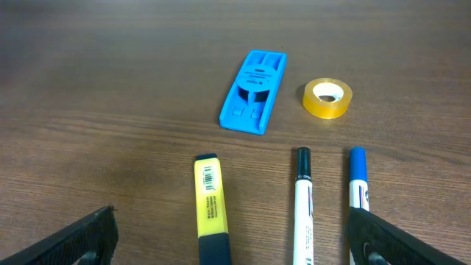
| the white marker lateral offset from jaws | 6.0 cm to the right. |
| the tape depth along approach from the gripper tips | 22.3 cm. |
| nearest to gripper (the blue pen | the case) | The blue pen. |
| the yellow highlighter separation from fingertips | 12.2 cm. |
